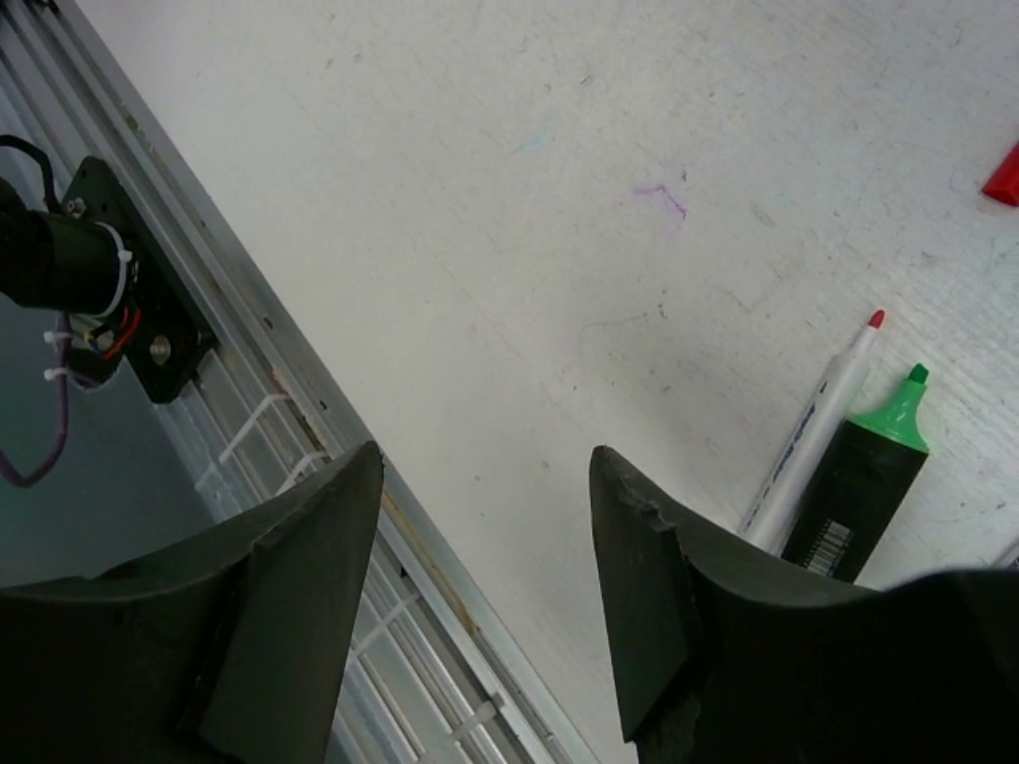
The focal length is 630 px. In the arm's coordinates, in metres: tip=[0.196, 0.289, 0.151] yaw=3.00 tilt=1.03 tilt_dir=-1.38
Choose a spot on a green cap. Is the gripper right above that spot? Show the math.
Green cap: pixel (894, 420)
Where the gripper would land: (644, 447)
Gap right in the image ≈ 0.092 m
Gap up in the image ≈ 0.011 m
Image right, in the arm's axes = (cos(yaw), sin(yaw)) = (cos(3.00), sin(3.00)) = (-0.990, 0.141)
Image up, in the arm's axes = (-sin(yaw), cos(yaw)) = (-0.141, -0.990)
Move = gap right × image right + gap up × image up = 0.092 × (-0.990, 0.141) + 0.011 × (-0.141, -0.990) = (-0.093, 0.002) m
New position = tip + move = (0.196, 0.289) + (-0.093, 0.002) = (0.103, 0.291) m
Length of the move = √((-0.093)² + 0.002²) = 0.093 m
Lined up (within 0.02 m)? 0.093 ≥ 0.02, so no
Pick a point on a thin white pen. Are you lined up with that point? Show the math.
Thin white pen: pixel (766, 526)
Where the gripper would land: (644, 447)
Gap right in the image ≈ 0.050 m
Gap up in the image ≈ -0.029 m
Image right, in the arm's axes = (cos(yaw), sin(yaw)) = (cos(3.00), sin(3.00)) = (-0.990, 0.141)
Image up, in the arm's axes = (-sin(yaw), cos(yaw)) = (-0.141, -0.990)
Move = gap right × image right + gap up × image up = 0.050 × (-0.990, 0.141) + (-0.029) × (-0.141, -0.990) = (-0.045, 0.036) m
New position = tip + move = (0.196, 0.289) + (-0.045, 0.036) = (0.151, 0.325) m
Length of the move = √((-0.045)² + 0.036²) = 0.058 m
Lined up (within 0.02 m)? 0.058 ≥ 0.02, so no
